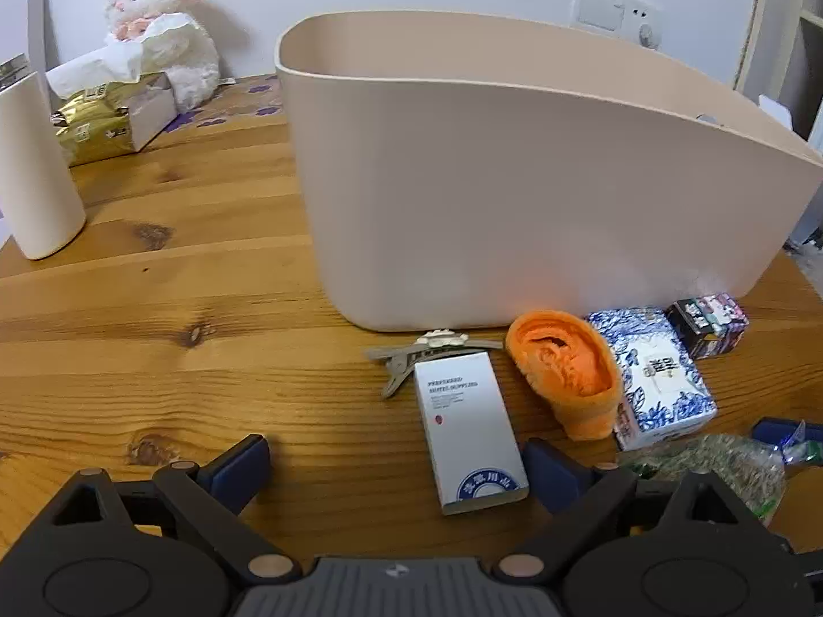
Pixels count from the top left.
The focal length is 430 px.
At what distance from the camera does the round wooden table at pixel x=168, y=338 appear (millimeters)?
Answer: around 193 mm
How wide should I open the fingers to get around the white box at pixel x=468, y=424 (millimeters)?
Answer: around 32 mm
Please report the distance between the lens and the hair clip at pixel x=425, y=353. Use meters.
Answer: around 0.180 m
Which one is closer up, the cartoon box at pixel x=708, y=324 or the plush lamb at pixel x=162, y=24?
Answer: the cartoon box
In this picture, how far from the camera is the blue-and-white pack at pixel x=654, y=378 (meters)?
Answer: around 0.155 m
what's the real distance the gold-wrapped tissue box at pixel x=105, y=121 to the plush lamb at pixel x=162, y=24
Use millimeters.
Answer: around 140 mm
